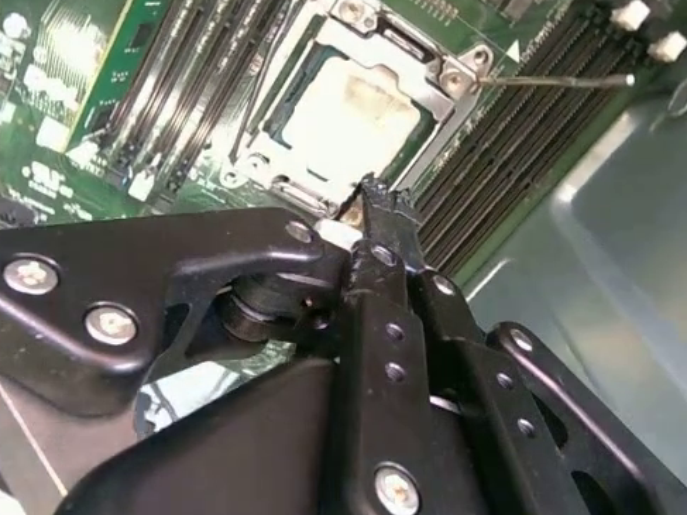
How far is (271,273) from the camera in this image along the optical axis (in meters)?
0.11

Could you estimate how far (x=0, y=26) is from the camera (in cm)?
19.6

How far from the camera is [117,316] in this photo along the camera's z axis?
7.1cm

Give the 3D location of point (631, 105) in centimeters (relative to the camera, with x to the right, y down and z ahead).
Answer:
(11.5, -6.1, 22.3)

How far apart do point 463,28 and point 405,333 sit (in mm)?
150

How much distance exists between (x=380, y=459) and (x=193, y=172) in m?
0.19

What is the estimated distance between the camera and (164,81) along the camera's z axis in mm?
206

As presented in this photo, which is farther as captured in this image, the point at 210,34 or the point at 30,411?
the point at 210,34

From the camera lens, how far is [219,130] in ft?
0.72

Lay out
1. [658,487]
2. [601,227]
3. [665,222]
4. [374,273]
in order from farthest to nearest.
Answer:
[601,227], [665,222], [374,273], [658,487]

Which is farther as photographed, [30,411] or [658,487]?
[658,487]

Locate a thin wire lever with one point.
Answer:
(552, 79)

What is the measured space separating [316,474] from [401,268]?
0.204 feet

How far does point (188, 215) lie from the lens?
0.328 ft

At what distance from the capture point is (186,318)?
94mm

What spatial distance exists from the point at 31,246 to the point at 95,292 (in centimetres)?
1.2

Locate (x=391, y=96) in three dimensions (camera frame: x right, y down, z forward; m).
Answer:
(0.018, -0.060, 0.210)

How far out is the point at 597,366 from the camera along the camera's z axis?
18.2 centimetres
